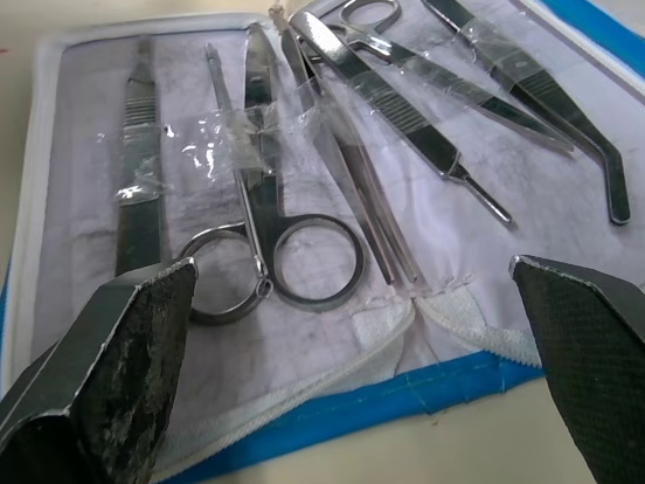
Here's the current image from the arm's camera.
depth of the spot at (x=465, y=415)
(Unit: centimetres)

9.3

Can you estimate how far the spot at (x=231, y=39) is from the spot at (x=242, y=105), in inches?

1.6

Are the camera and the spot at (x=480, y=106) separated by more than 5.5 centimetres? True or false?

True.

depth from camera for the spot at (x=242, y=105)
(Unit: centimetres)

13.8

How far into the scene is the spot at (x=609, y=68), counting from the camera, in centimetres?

13.5

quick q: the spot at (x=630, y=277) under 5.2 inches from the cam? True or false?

True.

